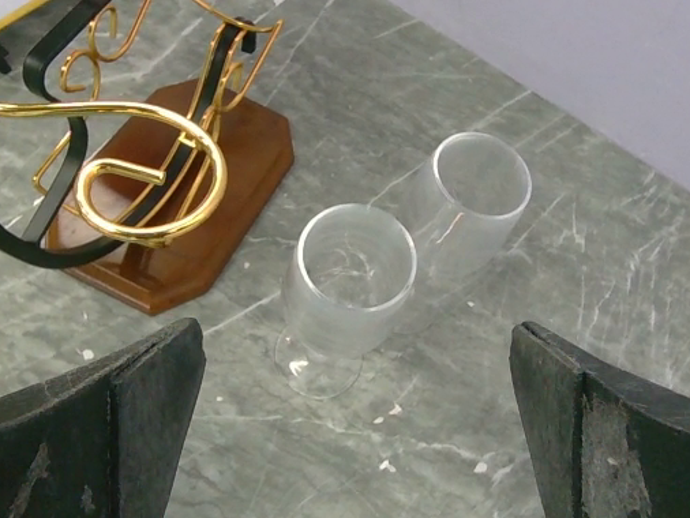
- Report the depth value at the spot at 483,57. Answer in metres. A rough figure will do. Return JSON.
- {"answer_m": 0.59}
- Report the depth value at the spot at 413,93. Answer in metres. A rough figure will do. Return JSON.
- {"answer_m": 0.55}
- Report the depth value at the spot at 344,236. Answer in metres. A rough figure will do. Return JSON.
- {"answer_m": 0.28}
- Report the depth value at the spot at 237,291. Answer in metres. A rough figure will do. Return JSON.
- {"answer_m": 0.43}
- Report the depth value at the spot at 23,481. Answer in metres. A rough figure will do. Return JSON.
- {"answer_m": 0.08}
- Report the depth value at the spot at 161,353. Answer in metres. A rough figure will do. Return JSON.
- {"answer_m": 0.12}
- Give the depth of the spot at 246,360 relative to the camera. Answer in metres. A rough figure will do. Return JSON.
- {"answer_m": 0.41}
